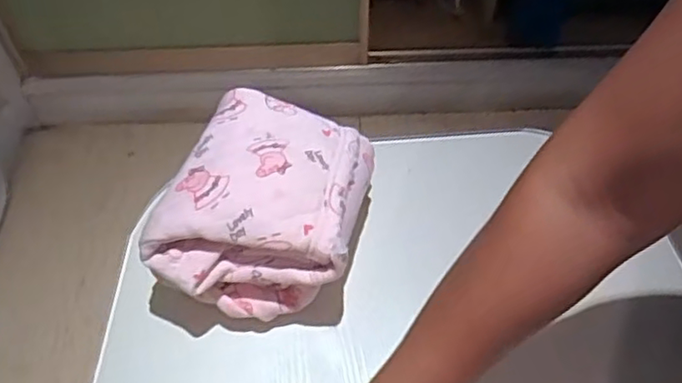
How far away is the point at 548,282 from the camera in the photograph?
1.233ft

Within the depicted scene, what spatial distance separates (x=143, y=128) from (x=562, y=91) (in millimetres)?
946

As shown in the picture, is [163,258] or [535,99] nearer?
[163,258]

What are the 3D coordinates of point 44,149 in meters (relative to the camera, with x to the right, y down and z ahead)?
(-0.643, -0.091, 1.403)

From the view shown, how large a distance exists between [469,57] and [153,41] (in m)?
0.69

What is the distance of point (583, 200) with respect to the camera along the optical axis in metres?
0.34

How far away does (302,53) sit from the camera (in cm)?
139.7

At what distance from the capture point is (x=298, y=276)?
540 mm

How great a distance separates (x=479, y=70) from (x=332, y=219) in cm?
100.6

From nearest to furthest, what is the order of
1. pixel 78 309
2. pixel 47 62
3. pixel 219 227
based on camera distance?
1. pixel 219 227
2. pixel 78 309
3. pixel 47 62

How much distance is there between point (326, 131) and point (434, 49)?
95.6cm

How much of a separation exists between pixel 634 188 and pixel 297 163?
293mm

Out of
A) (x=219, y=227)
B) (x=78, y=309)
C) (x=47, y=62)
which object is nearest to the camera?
(x=219, y=227)

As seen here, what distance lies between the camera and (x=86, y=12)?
1277 millimetres

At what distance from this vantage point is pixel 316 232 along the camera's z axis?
0.52 metres

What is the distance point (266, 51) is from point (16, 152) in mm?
571

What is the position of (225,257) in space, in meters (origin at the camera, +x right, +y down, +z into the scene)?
(-0.096, 0.055, 0.539)

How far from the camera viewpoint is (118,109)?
1.44 m

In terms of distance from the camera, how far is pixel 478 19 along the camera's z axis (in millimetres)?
1445

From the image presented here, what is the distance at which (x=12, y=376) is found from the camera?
1.11 metres

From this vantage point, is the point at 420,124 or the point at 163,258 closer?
the point at 163,258

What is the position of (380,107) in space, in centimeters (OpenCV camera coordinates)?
(8.8, -19.0, 145.5)
